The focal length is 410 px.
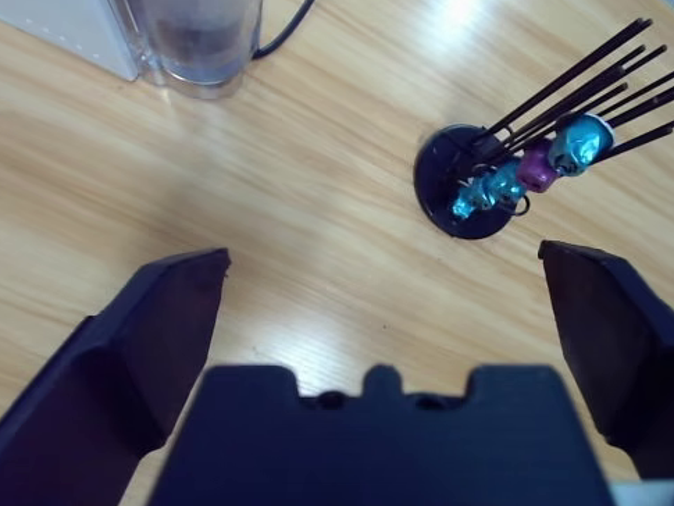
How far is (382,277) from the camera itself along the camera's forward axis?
36.1 cm

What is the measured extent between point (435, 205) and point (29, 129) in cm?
31.3

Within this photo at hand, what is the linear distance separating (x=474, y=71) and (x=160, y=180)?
1.006 ft

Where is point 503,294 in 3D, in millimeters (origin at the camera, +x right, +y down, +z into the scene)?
(162, 40, 385)

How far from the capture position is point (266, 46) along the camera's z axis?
358mm

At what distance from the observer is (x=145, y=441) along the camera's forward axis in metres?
0.093

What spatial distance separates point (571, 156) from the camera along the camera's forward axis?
224mm

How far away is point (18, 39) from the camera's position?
323 mm

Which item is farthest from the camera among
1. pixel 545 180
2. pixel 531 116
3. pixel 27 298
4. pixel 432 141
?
pixel 531 116

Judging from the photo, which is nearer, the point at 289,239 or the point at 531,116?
the point at 289,239

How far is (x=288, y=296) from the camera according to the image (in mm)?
341

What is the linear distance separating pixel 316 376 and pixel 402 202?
170 mm

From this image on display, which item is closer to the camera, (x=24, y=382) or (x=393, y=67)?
(x=24, y=382)

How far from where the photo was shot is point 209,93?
339 mm

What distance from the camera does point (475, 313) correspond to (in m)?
0.377

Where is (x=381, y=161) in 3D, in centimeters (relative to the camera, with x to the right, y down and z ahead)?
(4.0, -8.2, 37.4)

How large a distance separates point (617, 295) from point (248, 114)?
0.324 meters

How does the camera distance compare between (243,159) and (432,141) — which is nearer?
(243,159)

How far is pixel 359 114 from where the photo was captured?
0.374m

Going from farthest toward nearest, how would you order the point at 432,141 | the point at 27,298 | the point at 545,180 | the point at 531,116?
the point at 531,116 > the point at 432,141 > the point at 27,298 > the point at 545,180

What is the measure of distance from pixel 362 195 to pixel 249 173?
9.5 cm

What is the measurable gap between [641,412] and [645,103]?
22.6cm

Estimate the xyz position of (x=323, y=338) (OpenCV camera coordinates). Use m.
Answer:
(-0.011, 0.071, 0.343)
